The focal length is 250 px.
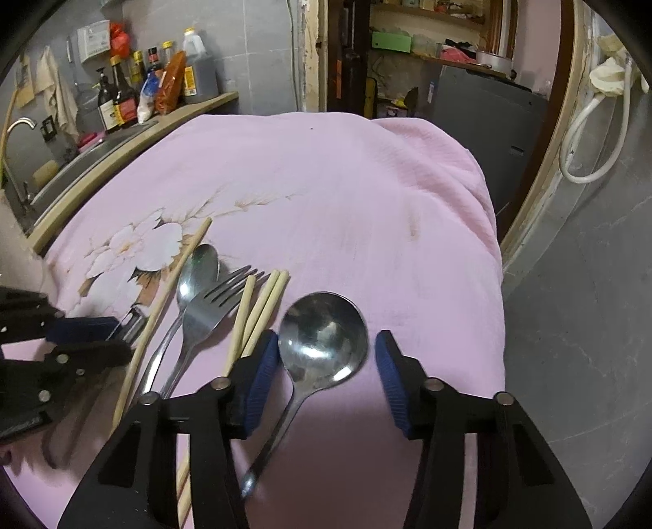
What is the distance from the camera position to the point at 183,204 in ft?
0.655

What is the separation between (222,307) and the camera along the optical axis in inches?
5.10

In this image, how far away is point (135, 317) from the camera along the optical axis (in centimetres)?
13.1

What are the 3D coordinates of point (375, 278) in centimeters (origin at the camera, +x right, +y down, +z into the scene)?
(3.0, 0.4, 14.5)

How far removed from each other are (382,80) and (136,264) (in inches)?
76.12

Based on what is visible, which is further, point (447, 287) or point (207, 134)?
point (207, 134)

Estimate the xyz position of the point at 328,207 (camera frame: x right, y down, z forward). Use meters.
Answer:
(0.004, -0.049, 0.188)

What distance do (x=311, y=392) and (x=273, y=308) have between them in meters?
0.050

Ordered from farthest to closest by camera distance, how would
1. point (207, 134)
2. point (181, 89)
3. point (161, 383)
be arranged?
point (181, 89), point (207, 134), point (161, 383)

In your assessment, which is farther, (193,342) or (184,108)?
(184,108)

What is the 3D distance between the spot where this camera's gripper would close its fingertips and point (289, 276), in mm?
45

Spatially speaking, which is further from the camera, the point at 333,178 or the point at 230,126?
the point at 230,126

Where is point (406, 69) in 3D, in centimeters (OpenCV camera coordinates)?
(58.2, -142.7, 126.5)

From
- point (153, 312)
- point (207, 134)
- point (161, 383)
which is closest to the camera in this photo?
point (161, 383)

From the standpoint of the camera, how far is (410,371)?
0.282 feet

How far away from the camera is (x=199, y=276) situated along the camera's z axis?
0.139 metres

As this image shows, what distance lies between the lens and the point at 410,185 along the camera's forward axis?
20.1 centimetres

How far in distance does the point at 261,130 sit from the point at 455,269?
0.950 ft

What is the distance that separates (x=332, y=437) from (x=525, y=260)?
919 millimetres

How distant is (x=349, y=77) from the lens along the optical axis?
102.4cm

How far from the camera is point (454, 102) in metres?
0.675

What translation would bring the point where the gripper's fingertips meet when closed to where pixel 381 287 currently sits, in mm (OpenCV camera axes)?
(32, -28, 12)

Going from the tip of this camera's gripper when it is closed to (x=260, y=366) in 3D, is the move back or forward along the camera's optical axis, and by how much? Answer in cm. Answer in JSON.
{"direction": "back", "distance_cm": 3.9}

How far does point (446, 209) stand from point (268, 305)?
15.3 centimetres

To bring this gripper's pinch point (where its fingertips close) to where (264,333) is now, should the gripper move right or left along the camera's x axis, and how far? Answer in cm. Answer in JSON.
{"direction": "left", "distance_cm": 2.9}

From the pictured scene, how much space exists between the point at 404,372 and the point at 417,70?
1.957 meters

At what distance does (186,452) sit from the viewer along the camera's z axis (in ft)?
0.278
